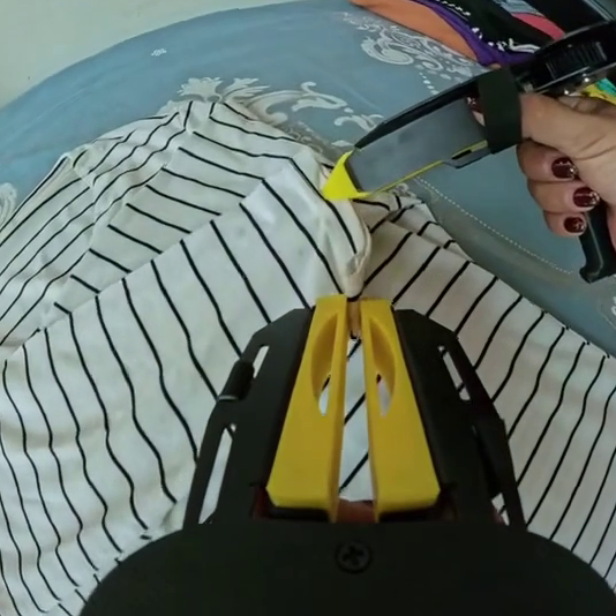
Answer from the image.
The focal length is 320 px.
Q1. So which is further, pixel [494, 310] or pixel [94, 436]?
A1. pixel [494, 310]

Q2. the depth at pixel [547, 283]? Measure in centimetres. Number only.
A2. 36.7

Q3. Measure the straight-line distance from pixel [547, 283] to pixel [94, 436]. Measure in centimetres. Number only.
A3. 58.1

